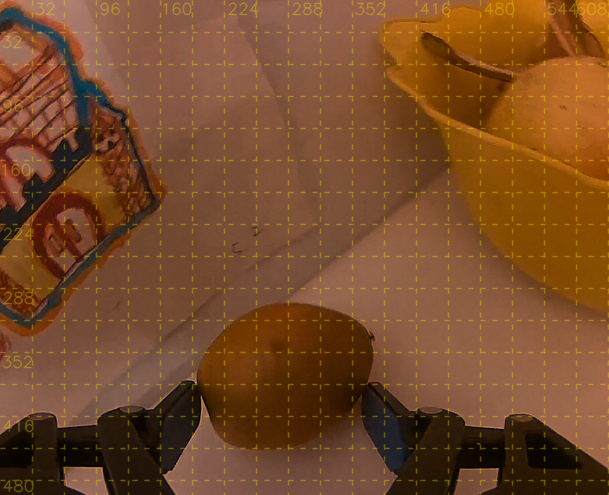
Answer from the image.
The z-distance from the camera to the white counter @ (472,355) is 13.4 cm.
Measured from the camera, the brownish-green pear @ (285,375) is 11.4 cm away.
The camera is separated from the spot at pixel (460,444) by 7.4 cm.
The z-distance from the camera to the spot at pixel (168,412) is 9.6 cm.
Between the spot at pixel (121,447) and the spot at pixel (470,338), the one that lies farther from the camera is the spot at pixel (470,338).
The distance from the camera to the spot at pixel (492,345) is 13.5 cm.
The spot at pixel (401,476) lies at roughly 6.4 cm from the camera.
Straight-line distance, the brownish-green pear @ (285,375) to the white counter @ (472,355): 6.8 cm.
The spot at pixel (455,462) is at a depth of 6.7 cm.
